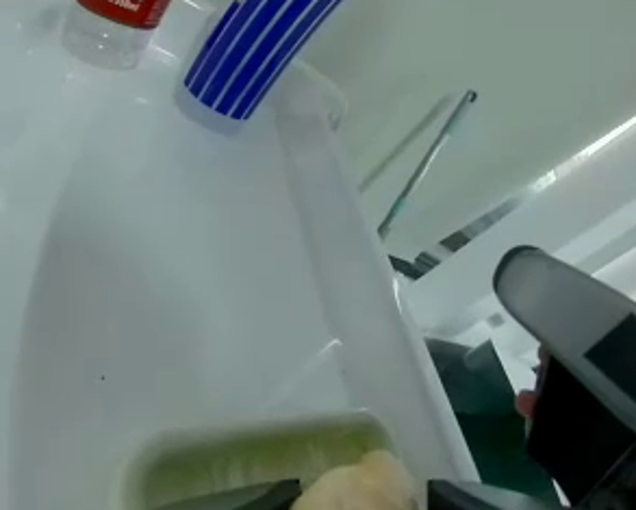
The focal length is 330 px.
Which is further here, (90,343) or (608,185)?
(608,185)

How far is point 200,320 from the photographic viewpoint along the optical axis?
136mm

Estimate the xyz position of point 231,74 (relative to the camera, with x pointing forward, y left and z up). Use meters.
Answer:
(0.219, 0.061, 0.124)

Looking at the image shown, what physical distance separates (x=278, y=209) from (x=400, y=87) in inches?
19.06

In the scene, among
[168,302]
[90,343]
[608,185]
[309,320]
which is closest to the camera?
[90,343]

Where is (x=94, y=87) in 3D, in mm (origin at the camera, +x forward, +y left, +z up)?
(200, 151, 117)

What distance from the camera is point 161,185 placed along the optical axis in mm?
183

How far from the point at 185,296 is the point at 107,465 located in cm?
7.8

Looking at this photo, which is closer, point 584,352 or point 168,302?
point 584,352

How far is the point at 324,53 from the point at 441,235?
0.675m

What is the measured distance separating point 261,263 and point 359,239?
0.289 feet

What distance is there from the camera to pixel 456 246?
1.043m

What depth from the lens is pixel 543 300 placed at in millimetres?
91

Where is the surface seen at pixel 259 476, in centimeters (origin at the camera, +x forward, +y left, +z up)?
(9.9, 2.3, -7.7)

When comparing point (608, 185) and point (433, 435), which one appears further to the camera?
point (608, 185)

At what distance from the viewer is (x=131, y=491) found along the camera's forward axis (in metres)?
0.070

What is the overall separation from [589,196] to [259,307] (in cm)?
102.2

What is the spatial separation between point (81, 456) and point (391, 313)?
0.179m

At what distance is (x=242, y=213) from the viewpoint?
20.9 centimetres

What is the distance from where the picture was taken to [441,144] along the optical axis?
599mm

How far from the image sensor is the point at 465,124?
2.207ft

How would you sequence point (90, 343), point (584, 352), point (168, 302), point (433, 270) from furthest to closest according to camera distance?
point (433, 270) → point (168, 302) → point (90, 343) → point (584, 352)

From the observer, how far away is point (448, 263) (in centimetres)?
105.3
